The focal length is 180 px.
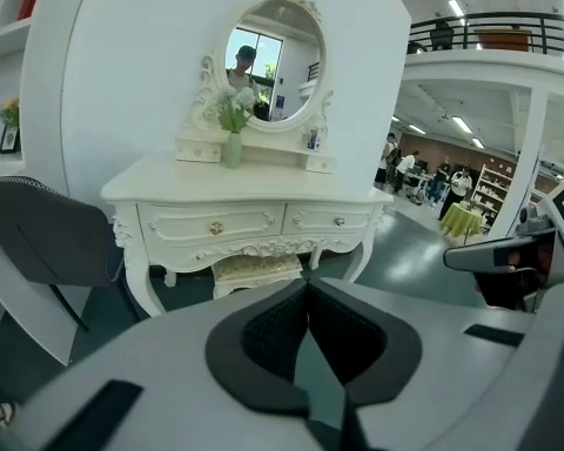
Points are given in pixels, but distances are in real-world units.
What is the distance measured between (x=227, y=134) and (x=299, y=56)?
51.9 cm

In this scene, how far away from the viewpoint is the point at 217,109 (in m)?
0.512

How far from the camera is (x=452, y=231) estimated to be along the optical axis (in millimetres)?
2423

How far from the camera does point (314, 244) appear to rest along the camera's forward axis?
651 millimetres

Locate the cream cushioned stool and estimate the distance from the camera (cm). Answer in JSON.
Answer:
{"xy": [256, 270], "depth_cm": 69.9}

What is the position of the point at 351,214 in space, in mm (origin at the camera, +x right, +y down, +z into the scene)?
(254, -37, 616)

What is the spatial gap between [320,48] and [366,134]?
0.570 m

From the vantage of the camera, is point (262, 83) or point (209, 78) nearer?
point (209, 78)

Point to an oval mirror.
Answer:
(276, 61)

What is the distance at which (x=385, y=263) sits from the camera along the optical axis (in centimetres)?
151.8

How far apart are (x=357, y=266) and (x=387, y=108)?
1.025 meters

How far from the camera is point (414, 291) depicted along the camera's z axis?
4.016 ft

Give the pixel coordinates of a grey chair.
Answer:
[42, 236]

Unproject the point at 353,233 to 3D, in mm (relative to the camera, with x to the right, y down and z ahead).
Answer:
(280, 36, 672)

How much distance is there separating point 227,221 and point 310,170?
0.490 metres

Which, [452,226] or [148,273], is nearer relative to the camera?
[148,273]

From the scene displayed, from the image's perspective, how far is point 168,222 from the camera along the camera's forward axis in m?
0.408

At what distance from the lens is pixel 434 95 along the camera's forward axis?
2.402 metres

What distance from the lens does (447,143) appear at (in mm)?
3877
